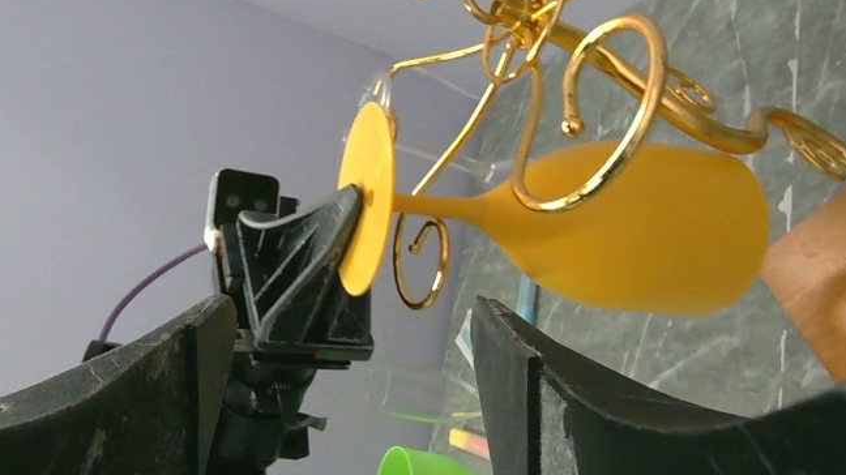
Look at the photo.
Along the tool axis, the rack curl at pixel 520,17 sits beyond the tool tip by 13 centimetres.
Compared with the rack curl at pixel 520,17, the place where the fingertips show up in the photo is lower.
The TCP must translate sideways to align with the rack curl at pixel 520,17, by 6 centimetres right.
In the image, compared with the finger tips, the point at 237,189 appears higher.
